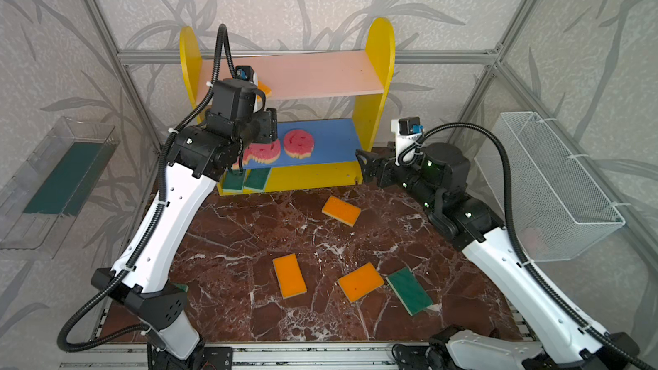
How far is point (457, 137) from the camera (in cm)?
121.1
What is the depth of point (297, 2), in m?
0.868
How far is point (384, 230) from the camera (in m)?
1.000
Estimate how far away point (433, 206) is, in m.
0.542
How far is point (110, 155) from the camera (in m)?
0.772
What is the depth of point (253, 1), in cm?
86.1
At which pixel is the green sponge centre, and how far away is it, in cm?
(256, 181), 109.5 cm
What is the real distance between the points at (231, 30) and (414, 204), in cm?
82.5
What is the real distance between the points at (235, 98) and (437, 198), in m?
0.382
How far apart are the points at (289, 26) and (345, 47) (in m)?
0.186
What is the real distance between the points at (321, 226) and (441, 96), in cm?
64.5
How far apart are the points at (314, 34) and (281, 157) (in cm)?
39.4
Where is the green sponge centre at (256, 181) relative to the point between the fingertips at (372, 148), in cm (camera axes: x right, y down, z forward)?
-31.0, 8.8, 39.2
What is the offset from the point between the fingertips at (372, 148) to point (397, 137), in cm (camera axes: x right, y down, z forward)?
2.0, -1.3, -10.9
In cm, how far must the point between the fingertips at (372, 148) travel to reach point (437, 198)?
20.9
